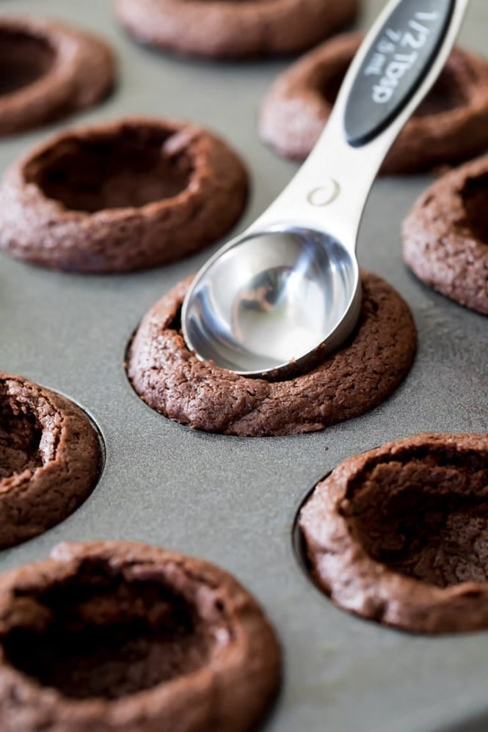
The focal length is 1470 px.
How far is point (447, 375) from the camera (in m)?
0.251
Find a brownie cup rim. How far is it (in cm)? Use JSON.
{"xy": [277, 386], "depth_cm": 24.4}
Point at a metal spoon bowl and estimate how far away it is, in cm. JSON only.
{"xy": [273, 302], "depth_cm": 25.3}
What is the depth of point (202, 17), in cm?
33.0
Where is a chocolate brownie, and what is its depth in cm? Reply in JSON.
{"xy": [266, 397], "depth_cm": 24.2}
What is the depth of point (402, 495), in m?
0.232
